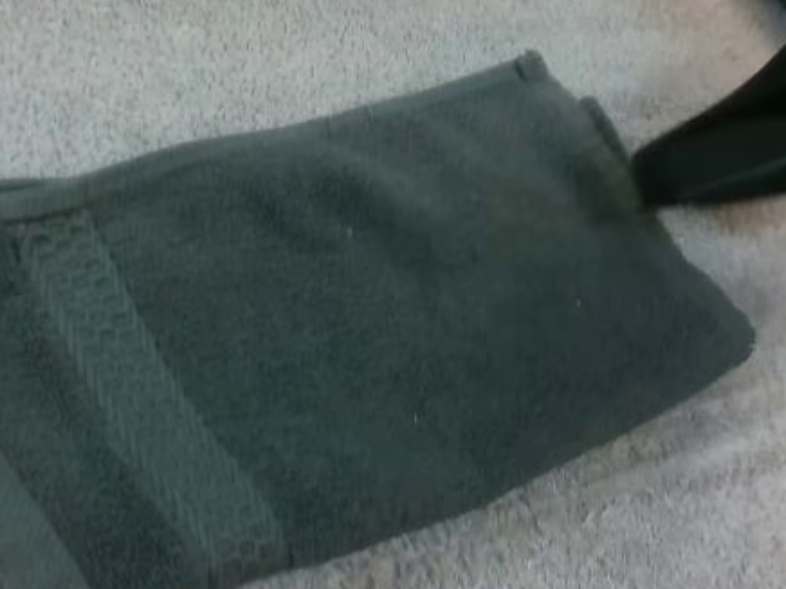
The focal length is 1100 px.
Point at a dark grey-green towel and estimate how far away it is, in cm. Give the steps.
Location: (201, 368)
Edge pixels: (232, 137), (390, 536)
Span in pixels = √((390 − 232)² + (536 − 137)²) = 429 px
True span ≈ 14.6 cm
Depth = focal length × true span ÷ span in pixels = 1100 × 14.6 ÷ 429 = 37.4 cm
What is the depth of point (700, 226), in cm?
47.4
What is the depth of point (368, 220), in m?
0.392
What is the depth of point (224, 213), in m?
0.365
